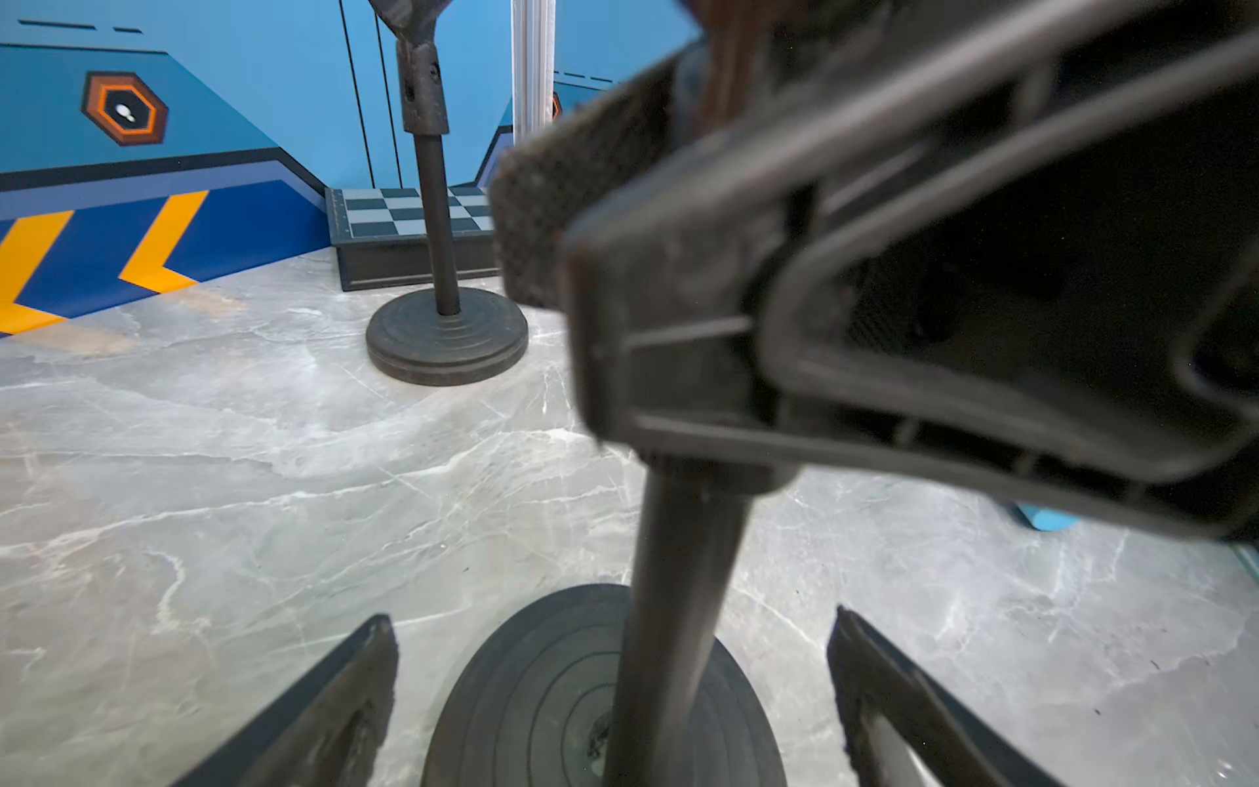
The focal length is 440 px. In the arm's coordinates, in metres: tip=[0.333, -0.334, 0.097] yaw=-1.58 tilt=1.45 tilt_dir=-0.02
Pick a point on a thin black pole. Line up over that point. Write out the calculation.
Thin black pole: at (430, 162)
Spot straight below the gripper: (591, 760)
Gap right in the image ≈ -0.117 m
Gap up in the image ≈ 0.242 m
Image right, in the arm's axes = (cos(yaw), sin(yaw)) = (cos(-1.58), sin(-1.58)) = (-0.009, -1.000)
Image up, in the arm's axes = (-sin(yaw), cos(yaw)) = (1.000, -0.009)
Move = gap right * image right + gap up * image up = -0.117 * (-0.009, -1.000) + 0.242 * (1.000, -0.009) = (0.243, 0.115) m
Goal = tip + move = (0.333, -0.334) + (0.243, 0.115) = (0.576, -0.219) m
Distance to move = sqrt(0.243^2 + 0.115^2) = 0.269 m
Lined up before the move (within 0.02 m)? 0.269 >= 0.02, so no
